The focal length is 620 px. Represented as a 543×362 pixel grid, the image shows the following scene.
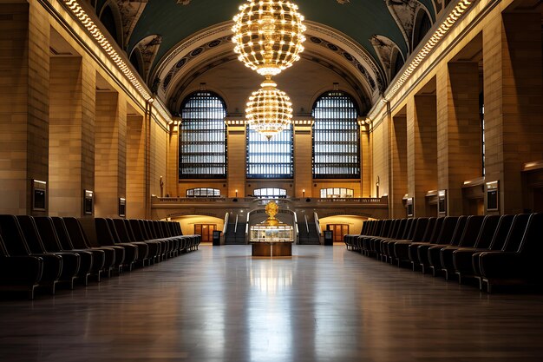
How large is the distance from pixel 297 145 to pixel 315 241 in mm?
9960

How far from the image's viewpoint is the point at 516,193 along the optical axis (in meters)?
14.0

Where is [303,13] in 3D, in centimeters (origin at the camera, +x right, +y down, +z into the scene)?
(153, -810, 2991)

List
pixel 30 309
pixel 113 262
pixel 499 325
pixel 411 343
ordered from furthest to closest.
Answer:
pixel 113 262 → pixel 30 309 → pixel 499 325 → pixel 411 343

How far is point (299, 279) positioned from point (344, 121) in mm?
30755

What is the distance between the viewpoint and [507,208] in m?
14.0

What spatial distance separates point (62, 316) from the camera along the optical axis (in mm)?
5125

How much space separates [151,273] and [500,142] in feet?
28.7

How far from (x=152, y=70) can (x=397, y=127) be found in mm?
11813

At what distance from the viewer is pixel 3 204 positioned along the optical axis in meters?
13.1

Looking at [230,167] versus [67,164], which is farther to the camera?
[230,167]

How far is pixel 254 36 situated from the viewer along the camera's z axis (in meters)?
12.7

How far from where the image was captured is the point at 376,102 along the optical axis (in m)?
32.4

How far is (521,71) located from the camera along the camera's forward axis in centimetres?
1439

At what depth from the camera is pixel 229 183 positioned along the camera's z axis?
38125mm

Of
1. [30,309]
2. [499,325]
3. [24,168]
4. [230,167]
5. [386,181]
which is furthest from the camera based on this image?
[230,167]

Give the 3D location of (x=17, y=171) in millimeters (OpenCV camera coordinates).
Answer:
(-5487, -206, 13375)

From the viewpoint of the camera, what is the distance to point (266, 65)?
13047mm

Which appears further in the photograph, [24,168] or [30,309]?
[24,168]

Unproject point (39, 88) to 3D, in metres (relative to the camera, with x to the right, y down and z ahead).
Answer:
(-5.38, -2.15, 14.34)

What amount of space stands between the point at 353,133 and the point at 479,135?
19781 mm

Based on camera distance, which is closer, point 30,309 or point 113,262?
point 30,309

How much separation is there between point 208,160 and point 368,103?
1047 cm
